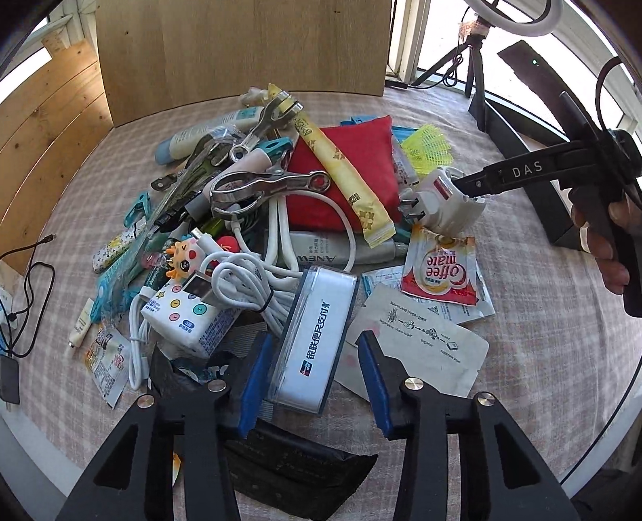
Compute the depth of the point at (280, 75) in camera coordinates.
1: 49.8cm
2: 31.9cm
2
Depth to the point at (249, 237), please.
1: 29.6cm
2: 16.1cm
2
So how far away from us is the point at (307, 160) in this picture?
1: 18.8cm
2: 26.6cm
1
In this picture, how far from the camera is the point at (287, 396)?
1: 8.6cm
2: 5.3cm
1
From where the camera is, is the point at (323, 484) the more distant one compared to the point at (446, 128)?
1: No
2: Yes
1
